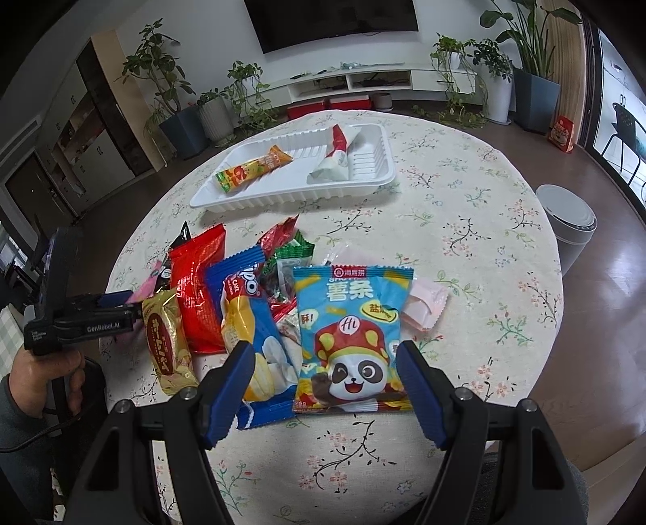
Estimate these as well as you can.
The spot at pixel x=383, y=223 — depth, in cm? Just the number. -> 24.4
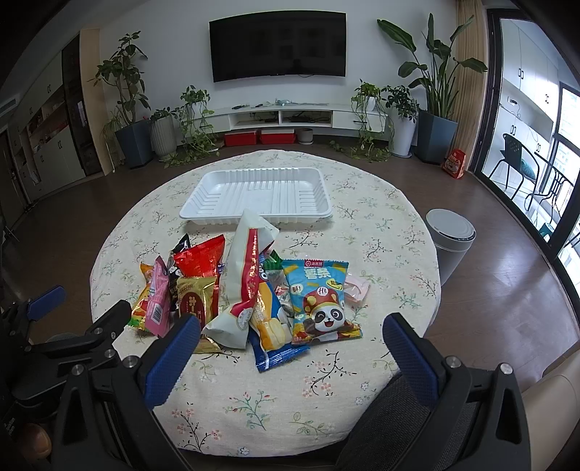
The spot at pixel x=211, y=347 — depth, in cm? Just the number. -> 21.5
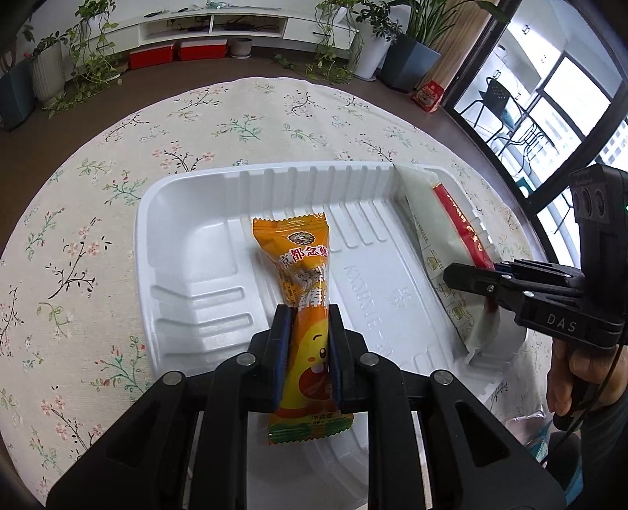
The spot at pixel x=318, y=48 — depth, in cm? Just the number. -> 131.3
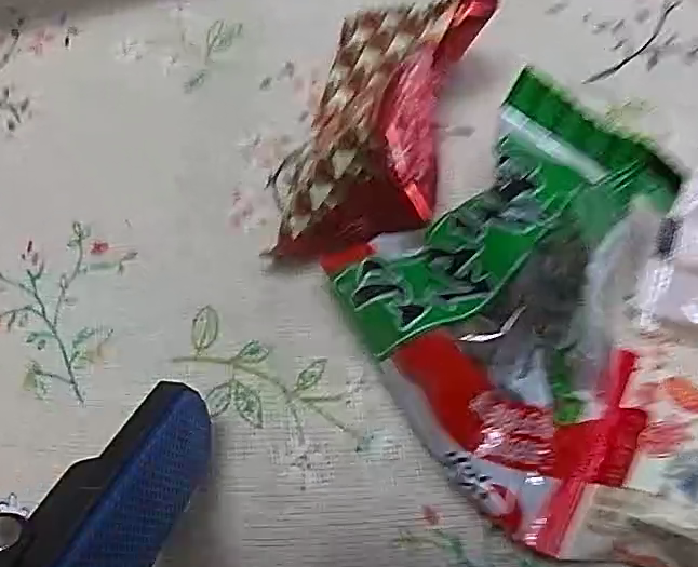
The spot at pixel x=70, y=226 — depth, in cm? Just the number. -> 16.1
